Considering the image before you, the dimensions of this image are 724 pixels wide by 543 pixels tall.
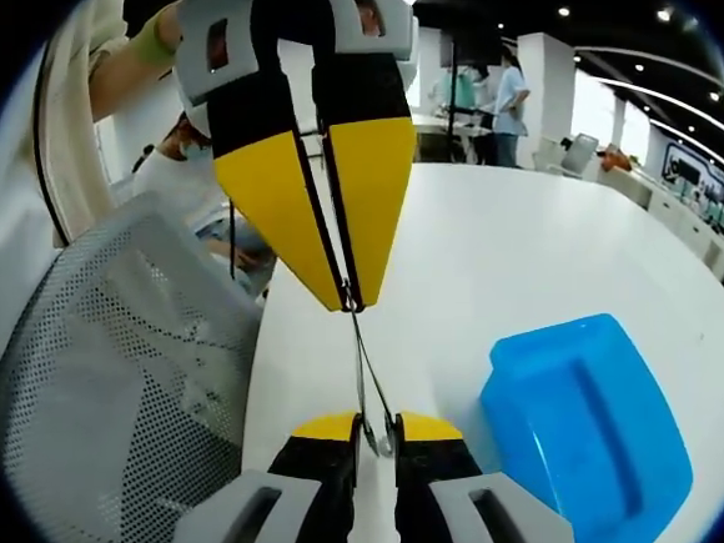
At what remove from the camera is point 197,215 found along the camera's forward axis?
779 mm

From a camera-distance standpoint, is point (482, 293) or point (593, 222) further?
point (593, 222)

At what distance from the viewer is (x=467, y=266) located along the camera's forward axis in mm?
274

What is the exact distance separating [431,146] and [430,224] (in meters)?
2.240

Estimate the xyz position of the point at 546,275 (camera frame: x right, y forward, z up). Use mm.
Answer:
(214, 254, -2)

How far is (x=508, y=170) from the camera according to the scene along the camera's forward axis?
2.054 feet

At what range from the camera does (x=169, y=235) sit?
16.6cm

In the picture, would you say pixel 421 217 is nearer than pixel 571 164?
Yes

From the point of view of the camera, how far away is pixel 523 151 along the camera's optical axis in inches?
110.46

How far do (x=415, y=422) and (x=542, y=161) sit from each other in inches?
95.33

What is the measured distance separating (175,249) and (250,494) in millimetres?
190

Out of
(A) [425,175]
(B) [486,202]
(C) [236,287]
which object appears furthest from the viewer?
(A) [425,175]

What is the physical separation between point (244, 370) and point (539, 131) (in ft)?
12.594

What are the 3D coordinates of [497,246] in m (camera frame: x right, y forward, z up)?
(0.172, 0.305, 0.034)

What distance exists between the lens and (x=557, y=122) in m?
2.418

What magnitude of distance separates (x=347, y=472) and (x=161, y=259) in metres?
0.191

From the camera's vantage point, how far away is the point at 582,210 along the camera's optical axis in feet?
1.398

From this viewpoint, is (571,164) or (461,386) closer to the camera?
(461,386)

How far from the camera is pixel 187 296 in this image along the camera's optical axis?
17.5cm

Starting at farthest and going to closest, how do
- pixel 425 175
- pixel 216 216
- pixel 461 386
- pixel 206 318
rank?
1. pixel 216 216
2. pixel 425 175
3. pixel 206 318
4. pixel 461 386

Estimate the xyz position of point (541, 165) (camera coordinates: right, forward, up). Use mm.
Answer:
(1448, 1672, 897)

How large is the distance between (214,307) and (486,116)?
2.235 m

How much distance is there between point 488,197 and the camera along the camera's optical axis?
17.49 inches
